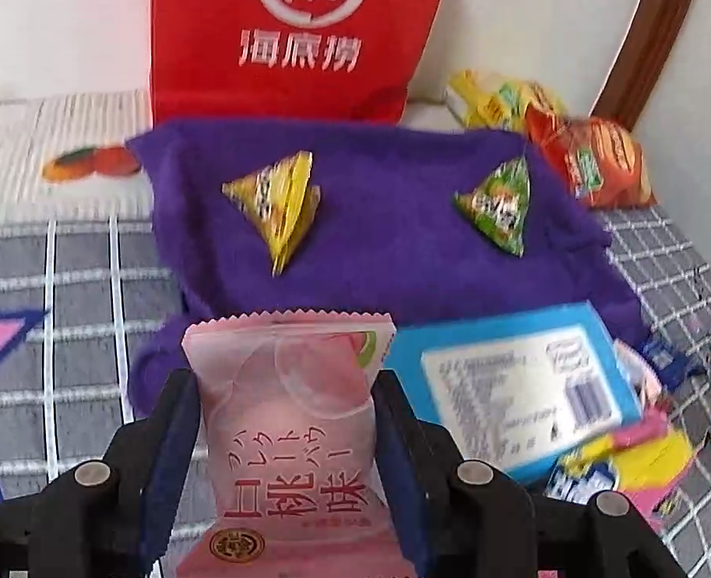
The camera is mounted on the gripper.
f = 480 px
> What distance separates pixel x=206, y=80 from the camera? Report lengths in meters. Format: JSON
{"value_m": 0.328}
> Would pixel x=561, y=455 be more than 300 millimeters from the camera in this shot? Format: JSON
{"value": false}
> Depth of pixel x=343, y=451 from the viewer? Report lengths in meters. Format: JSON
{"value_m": 0.099}
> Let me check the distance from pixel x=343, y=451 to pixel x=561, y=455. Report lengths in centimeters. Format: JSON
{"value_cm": 15.6}
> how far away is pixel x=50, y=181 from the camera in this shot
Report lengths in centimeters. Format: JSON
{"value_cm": 30.0}
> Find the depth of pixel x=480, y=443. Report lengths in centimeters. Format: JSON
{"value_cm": 20.0}
